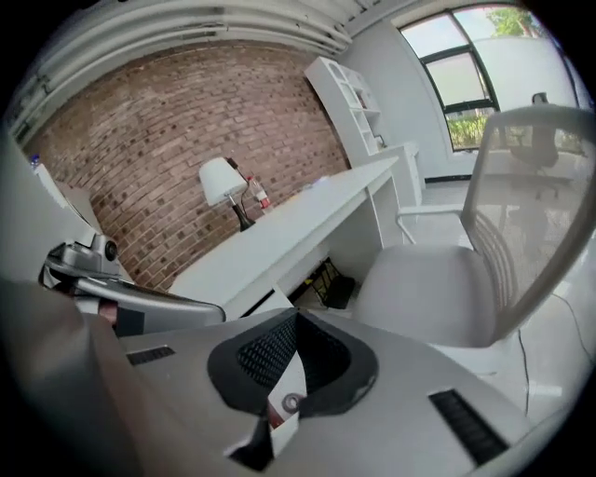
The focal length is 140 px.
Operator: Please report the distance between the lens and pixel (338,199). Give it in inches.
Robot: roughly 15.8 in
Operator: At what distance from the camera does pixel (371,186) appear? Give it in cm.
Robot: roughly 54.0 cm
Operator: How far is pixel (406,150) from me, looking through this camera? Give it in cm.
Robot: roughly 98.6 cm
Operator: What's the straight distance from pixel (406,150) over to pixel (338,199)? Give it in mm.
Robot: roughly 1253 mm
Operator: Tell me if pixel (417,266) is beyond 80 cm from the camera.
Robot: no
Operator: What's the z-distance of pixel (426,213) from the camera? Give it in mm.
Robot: roughly 446 mm
